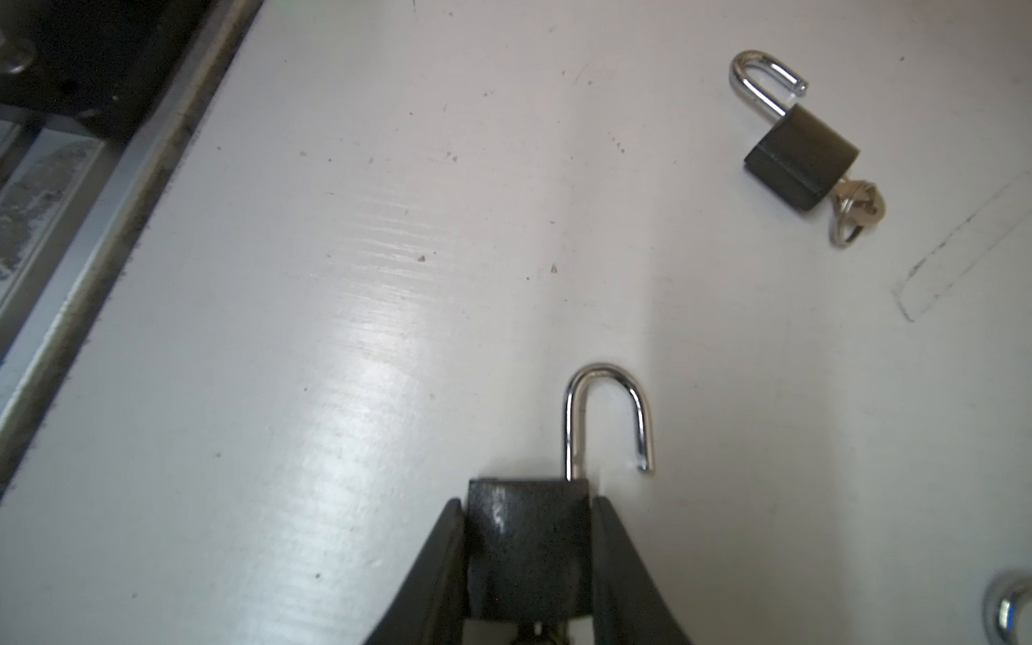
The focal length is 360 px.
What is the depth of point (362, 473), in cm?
10.1
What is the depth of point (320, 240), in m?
0.12
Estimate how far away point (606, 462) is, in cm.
10.5
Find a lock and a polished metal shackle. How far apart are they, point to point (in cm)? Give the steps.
Lock: pixel (801, 159), depth ≈ 12.6 cm
Polished metal shackle: pixel (596, 370), depth ≈ 11.1 cm
Difference in the image plane ≈ 9.9 cm
Depth difference = 12.6 - 11.1 = 1.5 cm
Straight-line distance = sqrt(difference in the image plane^2 + depth difference^2) = sqrt(9.9^2 + 1.5^2) = 10.0 cm
